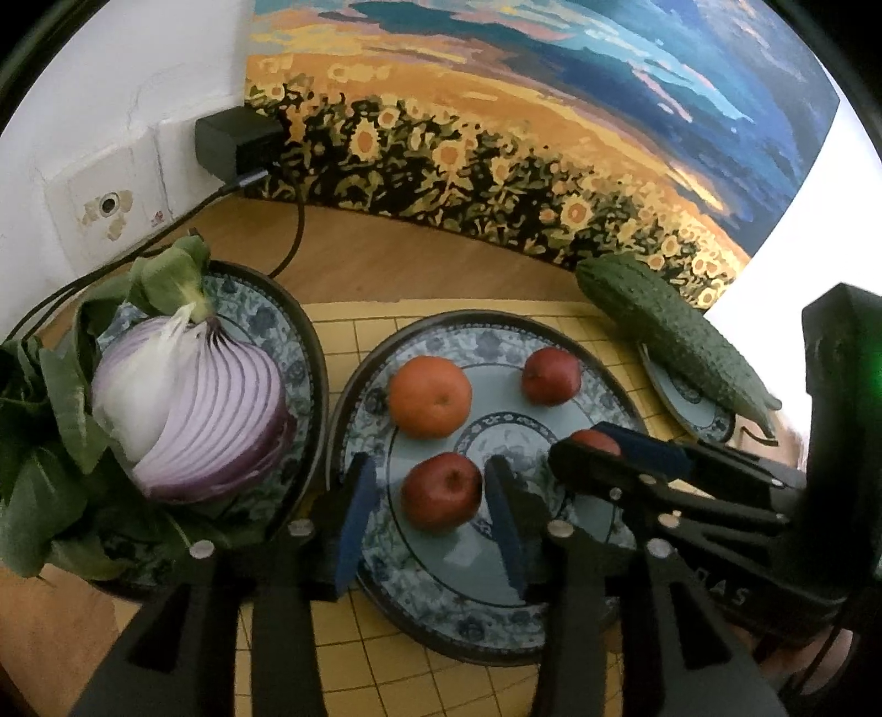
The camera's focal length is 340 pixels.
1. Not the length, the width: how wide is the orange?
The orange measures 1.3 in across.
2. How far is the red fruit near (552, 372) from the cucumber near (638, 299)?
The real-world distance between the red fruit near (552, 372) and the cucumber near (638, 299) is approximately 3.9 in.
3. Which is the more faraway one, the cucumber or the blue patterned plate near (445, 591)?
In terms of distance to the camera, between the cucumber and the blue patterned plate near (445, 591) the larger belongs to the cucumber.
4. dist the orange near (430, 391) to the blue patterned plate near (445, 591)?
The distance of the orange near (430, 391) from the blue patterned plate near (445, 591) is about 3.2 in.
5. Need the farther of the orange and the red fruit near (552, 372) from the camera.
Ranking the orange and the red fruit near (552, 372) by depth, the farther comes out as the red fruit.
